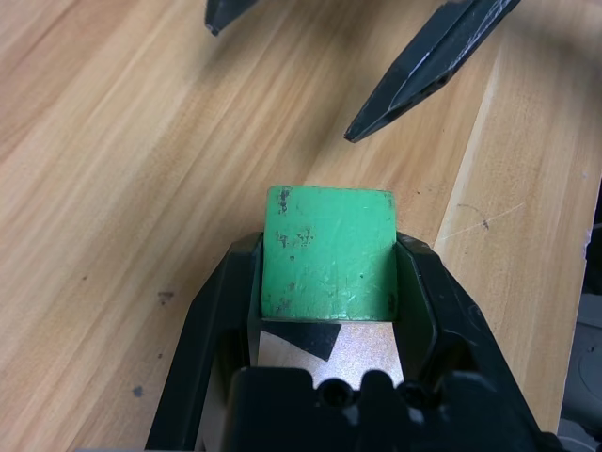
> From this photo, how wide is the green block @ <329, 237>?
3.8 cm
